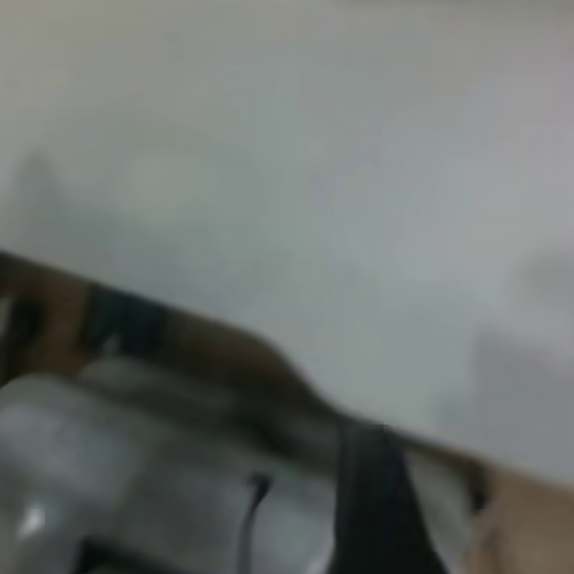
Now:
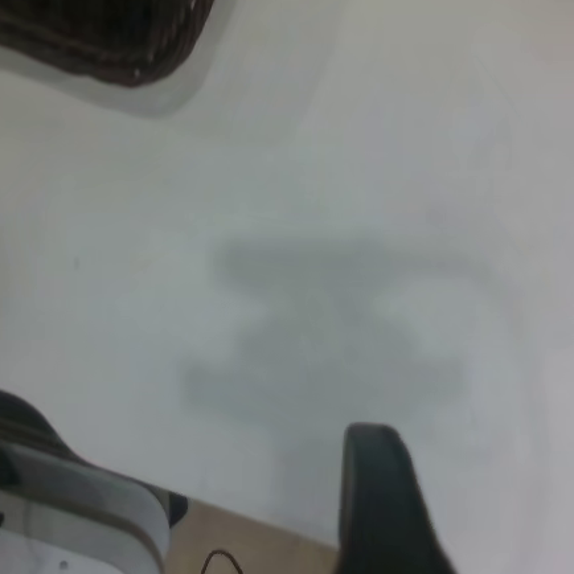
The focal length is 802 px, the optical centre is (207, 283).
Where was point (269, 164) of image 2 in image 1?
[549, 22]
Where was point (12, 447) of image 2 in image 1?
[286, 422]
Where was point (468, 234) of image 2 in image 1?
out of view
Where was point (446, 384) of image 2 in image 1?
out of view
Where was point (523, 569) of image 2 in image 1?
out of view
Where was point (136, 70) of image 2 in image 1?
out of view
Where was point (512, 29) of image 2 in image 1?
out of view
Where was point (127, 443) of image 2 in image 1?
[386, 386]
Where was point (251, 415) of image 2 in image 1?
[547, 348]
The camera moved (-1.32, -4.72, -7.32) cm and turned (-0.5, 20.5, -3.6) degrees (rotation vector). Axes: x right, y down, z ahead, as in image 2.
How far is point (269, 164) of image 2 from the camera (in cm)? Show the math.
Match in image 1: (549, 22)
Lens distortion: small
Corrected for the turn = (549, 22) rotated by (0.5, -20.5, 3.6) degrees = (258, 48)
Shift in y = 48 − 164 = -116 px
Pixels from centre = 48 − 283 = -235 px
Depth = (focal length × move down − pixels from centre × move ahead) / shift = (802 × (-4.72) − (-235) × (-7.32)) / (-116) = (-3785.44 − 1720.2) / (-116) = -5505.64 / (-116) = 47.5 cm
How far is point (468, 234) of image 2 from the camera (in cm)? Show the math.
Match in image 1: out of view, so can't triangulate
Estimated depth ≈ 48.3 cm
